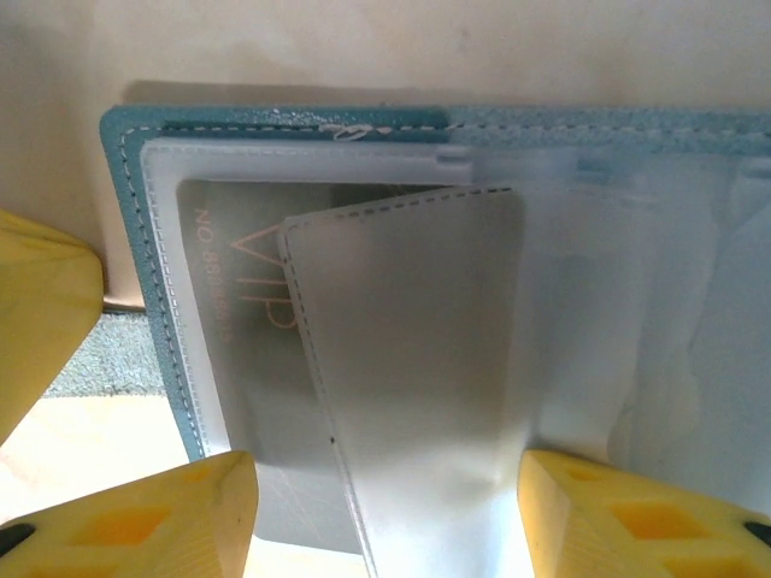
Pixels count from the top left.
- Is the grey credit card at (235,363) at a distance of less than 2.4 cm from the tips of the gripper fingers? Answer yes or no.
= no
